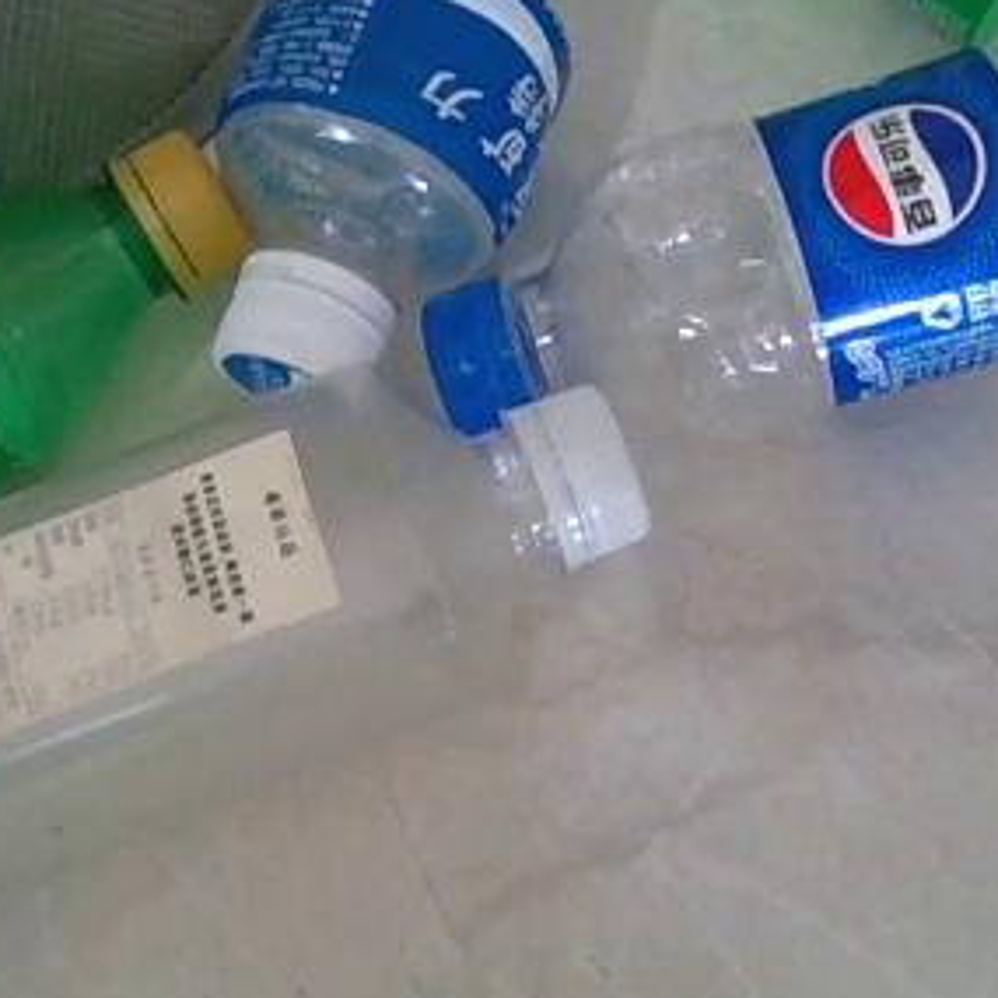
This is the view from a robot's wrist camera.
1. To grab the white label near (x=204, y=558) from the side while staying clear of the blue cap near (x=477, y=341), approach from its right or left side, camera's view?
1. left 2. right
1. left
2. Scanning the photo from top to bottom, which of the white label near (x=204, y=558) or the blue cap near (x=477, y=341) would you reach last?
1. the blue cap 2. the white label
2. the white label
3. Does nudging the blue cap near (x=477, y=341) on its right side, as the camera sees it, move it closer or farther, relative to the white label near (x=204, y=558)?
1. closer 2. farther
1. closer
